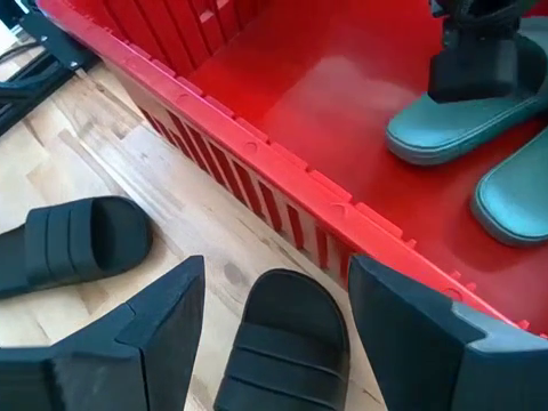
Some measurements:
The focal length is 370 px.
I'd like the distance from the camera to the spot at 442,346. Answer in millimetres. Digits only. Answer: 66
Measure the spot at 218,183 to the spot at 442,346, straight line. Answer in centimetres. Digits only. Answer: 40.1
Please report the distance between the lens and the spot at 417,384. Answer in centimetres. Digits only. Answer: 7.4
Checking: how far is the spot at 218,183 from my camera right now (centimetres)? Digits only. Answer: 45.2
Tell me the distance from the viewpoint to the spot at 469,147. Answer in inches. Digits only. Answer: 15.2
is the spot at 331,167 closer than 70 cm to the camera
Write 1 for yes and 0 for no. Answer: 1
